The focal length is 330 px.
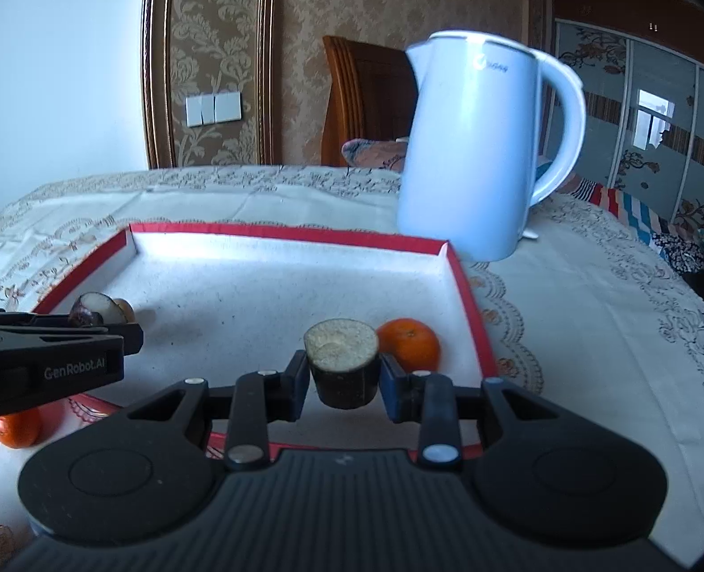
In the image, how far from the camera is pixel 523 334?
238 millimetres

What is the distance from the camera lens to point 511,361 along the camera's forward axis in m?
0.214

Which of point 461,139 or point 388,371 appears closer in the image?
point 388,371

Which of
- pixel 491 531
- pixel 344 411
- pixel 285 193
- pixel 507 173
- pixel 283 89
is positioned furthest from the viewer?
pixel 283 89

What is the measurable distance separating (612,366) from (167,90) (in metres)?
1.078

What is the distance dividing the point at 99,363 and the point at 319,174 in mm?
492

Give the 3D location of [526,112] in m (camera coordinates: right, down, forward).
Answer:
(0.174, -0.170, 0.264)

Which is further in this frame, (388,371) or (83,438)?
(388,371)

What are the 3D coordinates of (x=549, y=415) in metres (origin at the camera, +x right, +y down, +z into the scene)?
(0.049, 0.032, 0.067)

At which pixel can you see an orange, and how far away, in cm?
(409, 344), 17.7 cm

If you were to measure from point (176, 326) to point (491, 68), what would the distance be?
0.348m

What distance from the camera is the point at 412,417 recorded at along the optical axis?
0.319ft

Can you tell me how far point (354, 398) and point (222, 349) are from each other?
115 mm

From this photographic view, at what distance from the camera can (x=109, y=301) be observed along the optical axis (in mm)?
160

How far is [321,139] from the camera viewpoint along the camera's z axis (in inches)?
46.82

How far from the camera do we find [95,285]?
0.781 feet

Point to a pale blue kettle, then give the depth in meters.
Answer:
(483, 143), 0.281 meters

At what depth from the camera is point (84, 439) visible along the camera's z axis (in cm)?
4.7

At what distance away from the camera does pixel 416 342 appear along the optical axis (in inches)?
7.01
